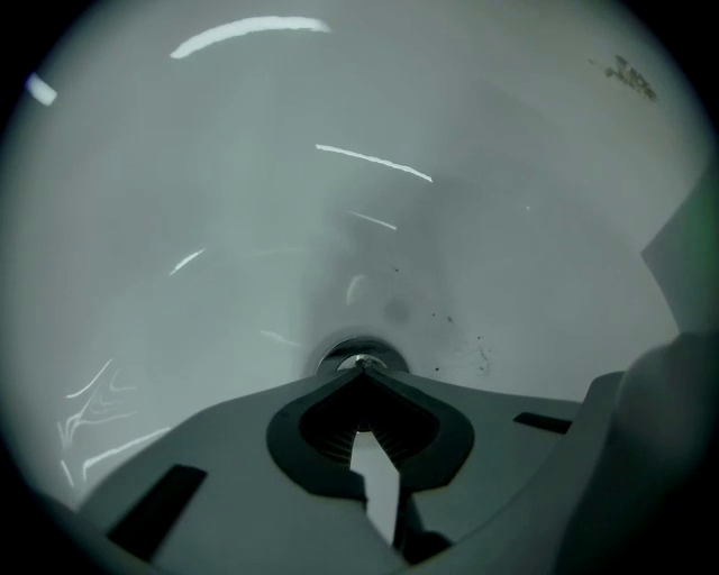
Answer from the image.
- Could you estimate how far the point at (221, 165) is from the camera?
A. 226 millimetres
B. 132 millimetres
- B
